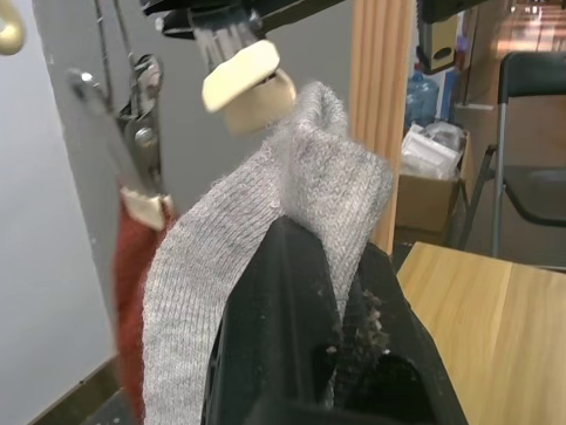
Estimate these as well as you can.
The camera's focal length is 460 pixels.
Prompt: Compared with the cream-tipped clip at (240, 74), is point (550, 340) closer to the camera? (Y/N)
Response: N

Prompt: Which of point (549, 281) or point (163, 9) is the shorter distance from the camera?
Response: point (163, 9)

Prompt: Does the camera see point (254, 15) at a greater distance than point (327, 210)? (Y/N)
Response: Y

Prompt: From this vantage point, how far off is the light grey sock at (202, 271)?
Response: 0.100 m

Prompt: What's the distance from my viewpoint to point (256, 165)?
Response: 0.101 m

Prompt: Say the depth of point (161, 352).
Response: 0.098 m

